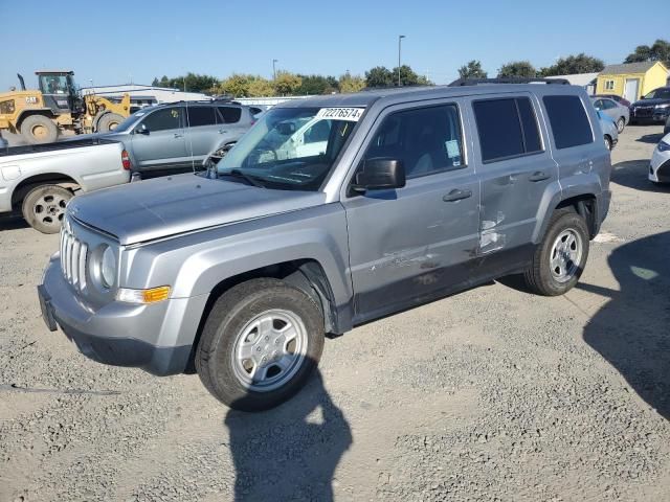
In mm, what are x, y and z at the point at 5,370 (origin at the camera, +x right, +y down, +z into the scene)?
(-2476, 901, 3805)

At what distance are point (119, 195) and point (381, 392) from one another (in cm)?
228

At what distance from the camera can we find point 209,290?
2.83m

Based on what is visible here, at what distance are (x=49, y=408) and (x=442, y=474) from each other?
8.30 ft

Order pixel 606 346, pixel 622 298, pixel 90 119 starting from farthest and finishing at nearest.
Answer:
pixel 90 119 → pixel 622 298 → pixel 606 346

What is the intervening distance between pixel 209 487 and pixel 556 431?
1.99m

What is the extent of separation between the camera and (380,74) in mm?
64750

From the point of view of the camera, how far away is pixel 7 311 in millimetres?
4891

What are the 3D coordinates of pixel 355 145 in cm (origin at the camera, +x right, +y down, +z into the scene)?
(14, -70, 337)

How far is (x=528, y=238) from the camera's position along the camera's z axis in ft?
14.3

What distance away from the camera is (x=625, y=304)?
464 cm

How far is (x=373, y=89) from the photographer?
181 inches

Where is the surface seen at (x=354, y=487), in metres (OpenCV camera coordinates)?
(0.10, 1.21, 2.59)

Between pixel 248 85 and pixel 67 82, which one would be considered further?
pixel 248 85

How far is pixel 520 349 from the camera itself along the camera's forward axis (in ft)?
12.9

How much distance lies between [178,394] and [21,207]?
5840 millimetres

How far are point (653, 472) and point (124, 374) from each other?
3.38 m

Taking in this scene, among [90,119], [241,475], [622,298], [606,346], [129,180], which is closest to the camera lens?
[241,475]

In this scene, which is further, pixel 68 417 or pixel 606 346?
pixel 606 346

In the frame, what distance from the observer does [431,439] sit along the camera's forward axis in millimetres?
2930

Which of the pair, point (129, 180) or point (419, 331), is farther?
point (129, 180)

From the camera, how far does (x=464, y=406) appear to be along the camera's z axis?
3.23m

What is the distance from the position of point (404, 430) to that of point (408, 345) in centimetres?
108
